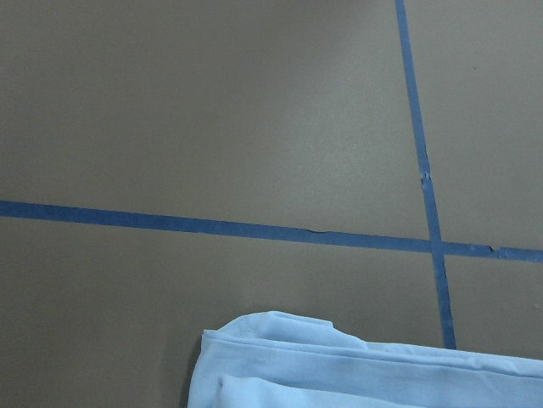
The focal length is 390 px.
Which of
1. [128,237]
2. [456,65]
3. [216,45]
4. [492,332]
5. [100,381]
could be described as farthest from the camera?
[456,65]

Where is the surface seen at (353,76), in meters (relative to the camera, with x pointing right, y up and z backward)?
(0.072, 0.114, -0.347)

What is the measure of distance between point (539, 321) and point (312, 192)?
19.8 centimetres

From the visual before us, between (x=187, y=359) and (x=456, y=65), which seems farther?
(x=456, y=65)

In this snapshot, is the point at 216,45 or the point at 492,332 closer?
the point at 492,332

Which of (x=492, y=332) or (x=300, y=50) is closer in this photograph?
(x=492, y=332)

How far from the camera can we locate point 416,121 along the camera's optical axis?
1.129 feet

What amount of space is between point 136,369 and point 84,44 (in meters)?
0.238

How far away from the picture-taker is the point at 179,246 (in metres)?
0.259

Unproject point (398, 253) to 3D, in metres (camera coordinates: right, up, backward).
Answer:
(0.094, -0.035, -0.293)

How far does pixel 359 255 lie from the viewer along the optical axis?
0.936 ft

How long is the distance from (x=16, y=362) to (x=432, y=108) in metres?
0.361

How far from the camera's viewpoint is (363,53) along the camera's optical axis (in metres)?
0.361

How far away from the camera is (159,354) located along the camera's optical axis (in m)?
0.233

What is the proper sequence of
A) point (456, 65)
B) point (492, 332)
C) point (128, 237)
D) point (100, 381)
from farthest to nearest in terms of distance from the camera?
point (456, 65) > point (492, 332) > point (128, 237) > point (100, 381)

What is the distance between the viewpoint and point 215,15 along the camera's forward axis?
0.338 metres

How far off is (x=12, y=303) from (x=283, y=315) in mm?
159

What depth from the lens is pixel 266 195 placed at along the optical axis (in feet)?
0.940

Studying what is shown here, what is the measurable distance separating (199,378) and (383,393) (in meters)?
0.114

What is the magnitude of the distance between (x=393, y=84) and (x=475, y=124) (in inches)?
3.31

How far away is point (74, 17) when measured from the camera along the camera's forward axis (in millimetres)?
307

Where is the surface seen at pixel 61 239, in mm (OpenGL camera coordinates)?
(-130, -20, -244)

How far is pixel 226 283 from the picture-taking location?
25.7 centimetres
